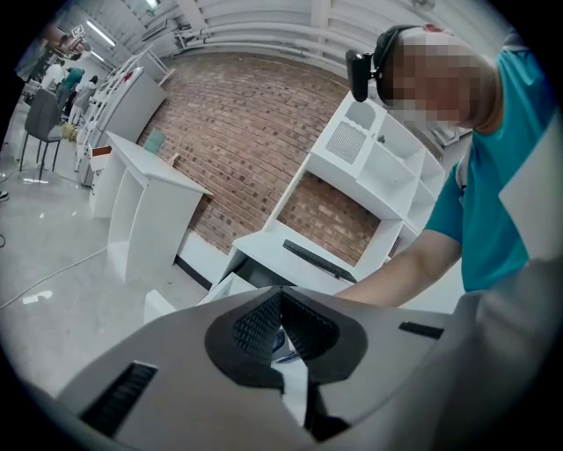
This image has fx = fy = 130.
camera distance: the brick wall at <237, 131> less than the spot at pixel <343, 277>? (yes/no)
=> No.
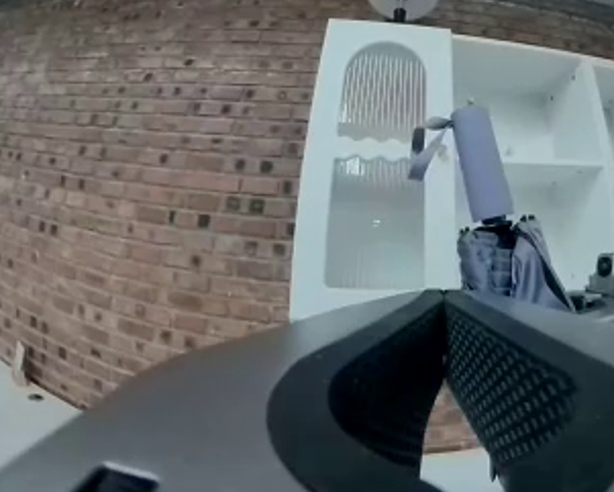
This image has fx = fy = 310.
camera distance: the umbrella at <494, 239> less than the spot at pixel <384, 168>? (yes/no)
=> Yes.
